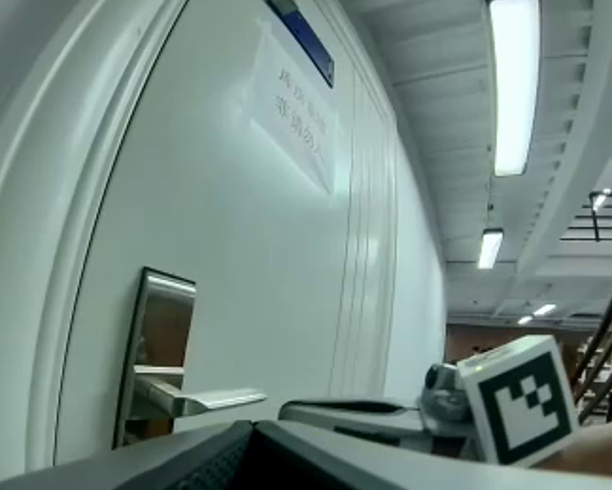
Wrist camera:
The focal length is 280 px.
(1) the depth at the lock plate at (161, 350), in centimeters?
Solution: 25.7 cm
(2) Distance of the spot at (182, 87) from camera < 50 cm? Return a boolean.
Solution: true
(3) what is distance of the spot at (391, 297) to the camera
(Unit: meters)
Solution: 1.022 m
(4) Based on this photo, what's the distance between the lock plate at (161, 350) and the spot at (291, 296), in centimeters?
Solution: 27.7 cm
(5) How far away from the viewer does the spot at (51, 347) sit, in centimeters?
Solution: 16.5 cm
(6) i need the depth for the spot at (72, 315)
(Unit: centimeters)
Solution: 19.0 cm
